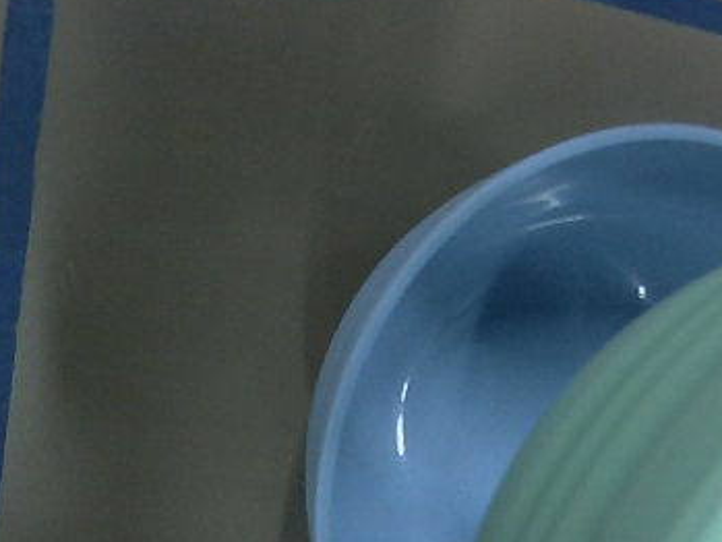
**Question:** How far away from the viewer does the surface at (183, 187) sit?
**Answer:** 23.3 cm

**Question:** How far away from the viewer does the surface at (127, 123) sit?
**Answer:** 22.7 cm

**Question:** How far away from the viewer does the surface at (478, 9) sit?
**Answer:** 25.3 cm

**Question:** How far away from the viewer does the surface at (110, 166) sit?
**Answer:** 22.7 cm

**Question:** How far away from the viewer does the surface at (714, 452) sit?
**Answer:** 9.5 cm

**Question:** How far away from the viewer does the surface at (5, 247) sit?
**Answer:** 22.2 cm

